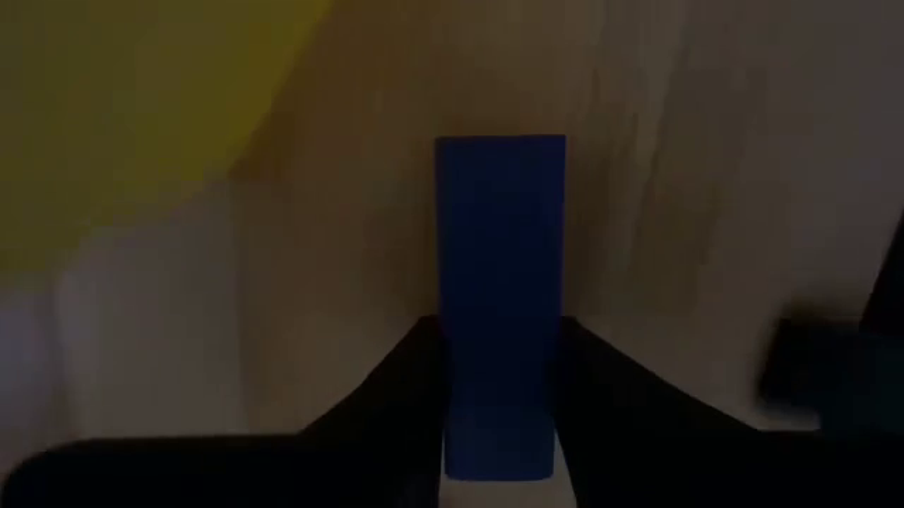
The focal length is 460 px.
To grasp the blue block, the gripper must open about 0.9in.
In the real world, the longest dimension of the blue block is about 2.9in.
The distance between the camera and the blue block comes out to 3.4in.
